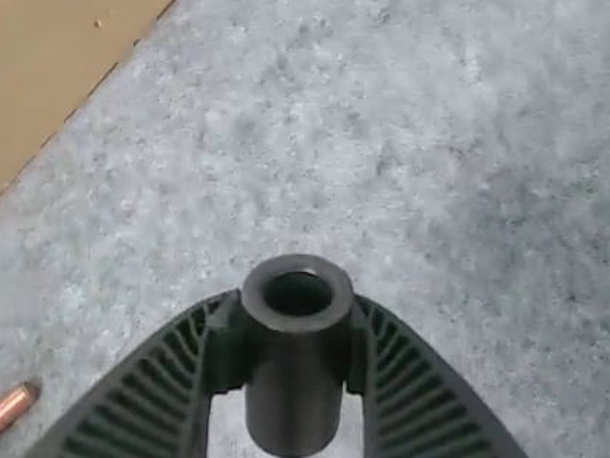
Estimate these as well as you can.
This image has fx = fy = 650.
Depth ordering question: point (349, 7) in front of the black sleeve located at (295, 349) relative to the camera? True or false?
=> false
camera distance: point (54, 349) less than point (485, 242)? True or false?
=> false
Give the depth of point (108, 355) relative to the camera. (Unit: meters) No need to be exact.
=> 0.27
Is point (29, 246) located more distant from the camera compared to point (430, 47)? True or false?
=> true
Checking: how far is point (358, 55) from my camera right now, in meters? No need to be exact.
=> 0.27
